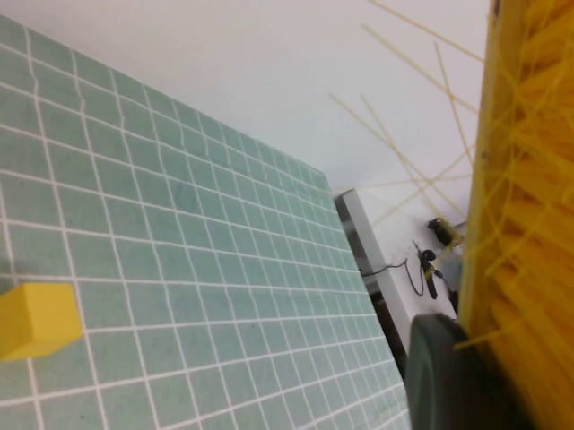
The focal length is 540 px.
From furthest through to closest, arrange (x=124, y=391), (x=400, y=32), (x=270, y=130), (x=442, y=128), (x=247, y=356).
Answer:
(x=442, y=128) > (x=270, y=130) > (x=400, y=32) > (x=247, y=356) > (x=124, y=391)

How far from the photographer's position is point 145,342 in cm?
43.0

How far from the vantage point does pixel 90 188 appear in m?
0.459

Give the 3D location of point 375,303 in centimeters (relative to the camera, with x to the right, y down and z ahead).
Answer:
(18.9, 16.7, 112.1)

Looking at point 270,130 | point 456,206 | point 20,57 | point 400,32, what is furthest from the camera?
point 456,206

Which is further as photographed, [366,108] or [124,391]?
[366,108]

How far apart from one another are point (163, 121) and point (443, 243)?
134.2 centimetres

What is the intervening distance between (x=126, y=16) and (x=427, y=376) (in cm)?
49.8

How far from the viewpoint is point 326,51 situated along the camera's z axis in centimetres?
65.5

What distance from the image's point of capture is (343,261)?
0.905 meters

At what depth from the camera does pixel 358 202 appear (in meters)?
1.161

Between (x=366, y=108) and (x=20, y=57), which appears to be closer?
(x=20, y=57)

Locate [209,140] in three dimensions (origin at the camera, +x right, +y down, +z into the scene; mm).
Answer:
(-93, -104, 679)

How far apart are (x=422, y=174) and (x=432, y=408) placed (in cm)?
114.2

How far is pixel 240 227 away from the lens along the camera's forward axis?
649mm

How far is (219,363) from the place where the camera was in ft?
1.635

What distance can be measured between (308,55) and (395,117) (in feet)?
0.910

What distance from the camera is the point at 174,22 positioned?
532 mm

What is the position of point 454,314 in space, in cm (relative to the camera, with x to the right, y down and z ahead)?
(45.3, 24.5, 144.9)

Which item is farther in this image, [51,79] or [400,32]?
[400,32]

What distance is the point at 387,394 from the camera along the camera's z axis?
806 millimetres

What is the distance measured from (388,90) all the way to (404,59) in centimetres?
7.0

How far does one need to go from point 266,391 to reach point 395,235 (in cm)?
81.9
